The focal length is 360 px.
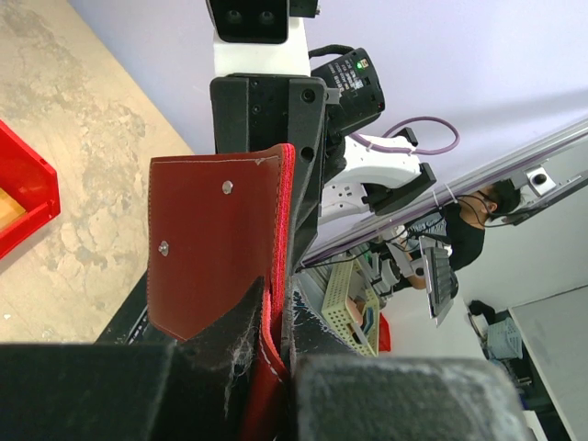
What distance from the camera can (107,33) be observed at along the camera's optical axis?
747 millimetres

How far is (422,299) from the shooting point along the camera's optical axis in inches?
138.33

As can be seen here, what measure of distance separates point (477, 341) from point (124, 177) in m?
3.100

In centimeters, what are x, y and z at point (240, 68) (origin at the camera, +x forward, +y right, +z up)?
(21.0, -3.4, 9.2)

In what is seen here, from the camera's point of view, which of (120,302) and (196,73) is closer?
(120,302)

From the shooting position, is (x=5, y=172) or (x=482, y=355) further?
(x=482, y=355)

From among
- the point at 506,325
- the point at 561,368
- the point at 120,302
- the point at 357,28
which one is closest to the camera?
the point at 120,302

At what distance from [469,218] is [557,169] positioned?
91.7 centimetres

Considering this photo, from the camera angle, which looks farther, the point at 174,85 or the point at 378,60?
the point at 174,85

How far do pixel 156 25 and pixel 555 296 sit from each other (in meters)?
3.439

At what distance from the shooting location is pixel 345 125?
1.008 ft

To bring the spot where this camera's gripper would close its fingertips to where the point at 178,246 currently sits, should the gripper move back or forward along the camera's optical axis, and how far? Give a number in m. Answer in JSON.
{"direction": "forward", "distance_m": 0.043}

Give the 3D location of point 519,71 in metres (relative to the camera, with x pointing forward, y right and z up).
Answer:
(0.698, 0.437, 0.301)

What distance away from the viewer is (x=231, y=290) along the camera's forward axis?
16.2 centimetres

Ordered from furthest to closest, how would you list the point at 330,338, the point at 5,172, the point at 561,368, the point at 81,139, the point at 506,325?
the point at 506,325
the point at 561,368
the point at 81,139
the point at 5,172
the point at 330,338

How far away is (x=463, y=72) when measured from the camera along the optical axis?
28.01 inches

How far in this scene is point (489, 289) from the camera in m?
2.990

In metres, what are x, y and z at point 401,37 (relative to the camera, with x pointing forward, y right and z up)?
(0.689, 0.199, 0.363)

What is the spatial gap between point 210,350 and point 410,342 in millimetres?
3566

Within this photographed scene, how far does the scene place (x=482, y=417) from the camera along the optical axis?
2.9cm

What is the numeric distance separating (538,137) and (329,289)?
66.5 centimetres

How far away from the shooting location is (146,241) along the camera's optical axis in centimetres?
60.3

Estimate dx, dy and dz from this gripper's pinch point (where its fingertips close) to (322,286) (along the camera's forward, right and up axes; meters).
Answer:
(0.967, 0.081, -0.170)

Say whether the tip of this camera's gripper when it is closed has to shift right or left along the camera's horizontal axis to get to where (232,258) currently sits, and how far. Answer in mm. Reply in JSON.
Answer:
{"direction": "left", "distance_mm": 22}

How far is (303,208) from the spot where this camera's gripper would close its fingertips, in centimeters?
8.3

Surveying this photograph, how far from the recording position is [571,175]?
79.4cm

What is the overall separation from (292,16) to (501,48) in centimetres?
65.9
